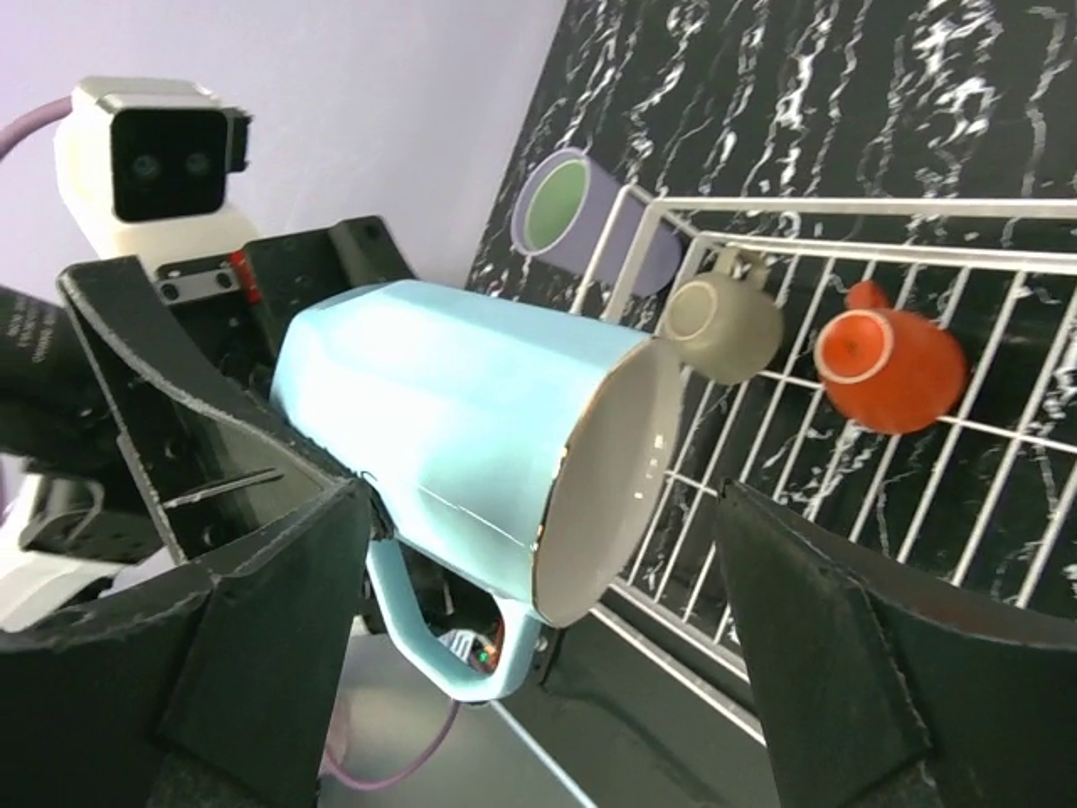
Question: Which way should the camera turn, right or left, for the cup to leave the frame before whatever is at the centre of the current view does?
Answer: left

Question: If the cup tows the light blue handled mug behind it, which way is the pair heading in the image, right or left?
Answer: right

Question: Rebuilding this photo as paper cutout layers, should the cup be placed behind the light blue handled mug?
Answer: yes

